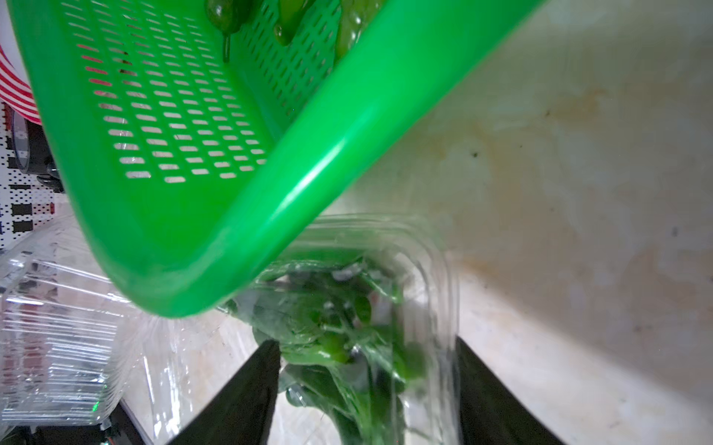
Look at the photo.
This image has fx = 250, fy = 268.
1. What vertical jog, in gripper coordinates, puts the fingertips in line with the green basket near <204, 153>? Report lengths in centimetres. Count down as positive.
-6
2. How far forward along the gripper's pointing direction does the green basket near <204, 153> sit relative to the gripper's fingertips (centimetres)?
7
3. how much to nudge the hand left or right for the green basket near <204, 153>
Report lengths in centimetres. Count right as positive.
-8
